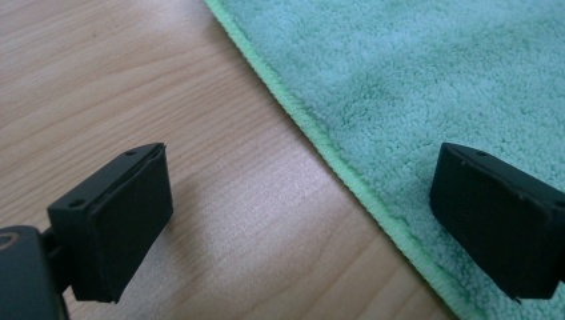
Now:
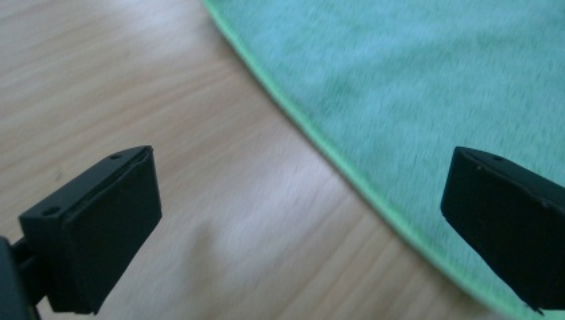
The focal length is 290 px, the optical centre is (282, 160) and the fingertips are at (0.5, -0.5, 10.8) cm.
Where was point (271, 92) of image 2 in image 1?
[275, 92]
